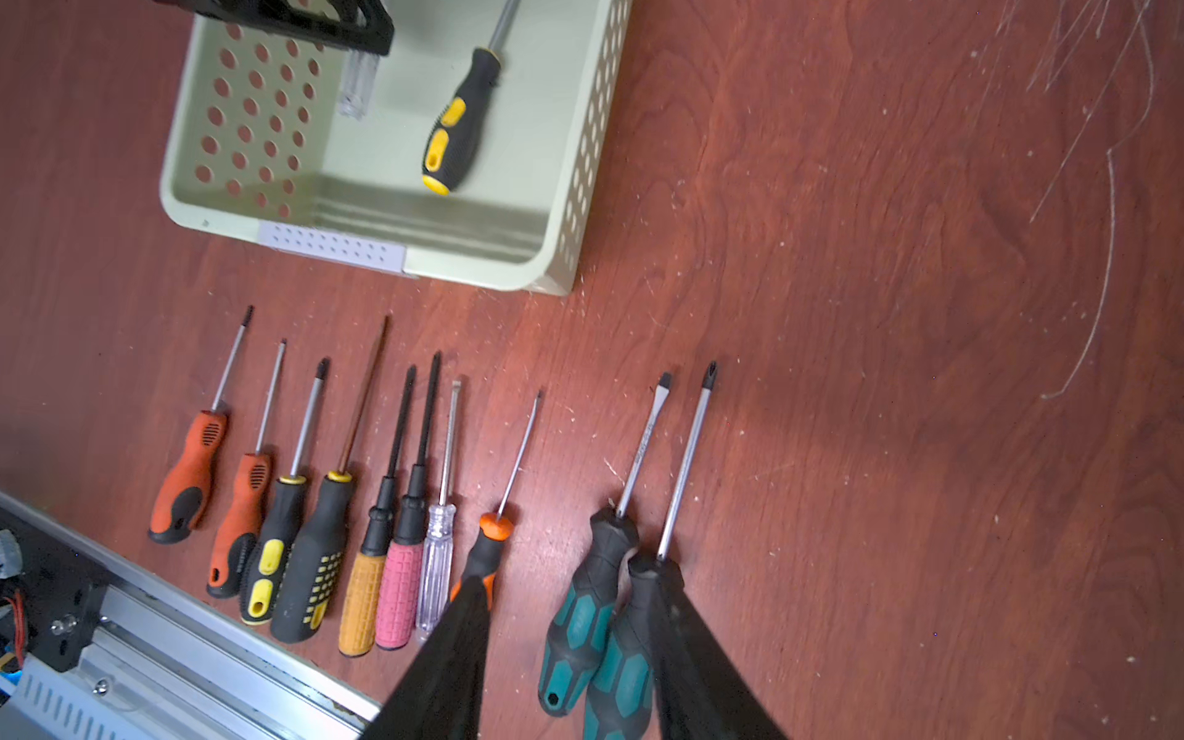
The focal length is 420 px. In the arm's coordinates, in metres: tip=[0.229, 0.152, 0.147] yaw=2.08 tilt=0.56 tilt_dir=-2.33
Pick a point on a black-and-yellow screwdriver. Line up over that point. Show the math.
Black-and-yellow screwdriver: at (450, 152)
Where the gripper would land: (626, 484)
Error right in the image: about -0.100 m
Error up in the image: about 0.177 m
Image right, in the arm's axes = (cos(yaw), sin(yaw)) = (cos(2.08), sin(2.08)) = (-0.487, 0.873)
Image up, in the arm's axes = (-sin(yaw), cos(yaw)) = (-0.873, -0.487)
Move = error right * image right + error up * image up = -0.100 * (-0.487, 0.873) + 0.177 * (-0.873, -0.487) = (-0.106, -0.173) m
Target = tip + move = (0.229, 0.152) + (-0.106, -0.173) = (0.123, -0.021) m
Distance to move = sqrt((-0.106)^2 + (-0.173)^2) = 0.203 m
Lined up before moving (within 0.02 m)? 0.203 >= 0.02, so no
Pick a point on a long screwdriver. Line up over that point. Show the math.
Long screwdriver: at (182, 497)
Where the gripper would land: (626, 484)
Error right in the image: about -0.294 m
Error up in the image: about -0.019 m
Image right, in the arm's axes = (cos(yaw), sin(yaw)) = (cos(2.08), sin(2.08)) = (-0.487, 0.873)
Image up, in the arm's axes = (-sin(yaw), cos(yaw)) = (-0.873, -0.487)
Move = error right * image right + error up * image up = -0.294 * (-0.487, 0.873) + (-0.019) * (-0.873, -0.487) = (0.160, -0.247) m
Target = tip + move = (0.229, 0.152) + (0.160, -0.247) = (0.389, -0.095) m
Distance to move = sqrt(0.160^2 + (-0.247)^2) = 0.294 m
Lined up before moving (within 0.02 m)? 0.294 >= 0.02, so no
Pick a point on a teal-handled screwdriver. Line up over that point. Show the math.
Teal-handled screwdriver: at (618, 705)
Where the gripper would land: (626, 484)
Error right in the image: about -0.002 m
Error up in the image: about -0.096 m
Image right, in the arm's axes = (cos(yaw), sin(yaw)) = (cos(2.08), sin(2.08)) = (-0.487, 0.873)
Image up, in the arm's axes = (-sin(yaw), cos(yaw)) = (-0.873, -0.487)
Move = error right * image right + error up * image up = -0.002 * (-0.487, 0.873) + (-0.096) * (-0.873, -0.487) = (0.085, 0.045) m
Target = tip + move = (0.229, 0.152) + (0.085, 0.045) = (0.314, 0.197) m
Distance to move = sqrt(0.085^2 + 0.045^2) = 0.096 m
Lined up before moving (within 0.02 m)? 0.096 >= 0.02, so no
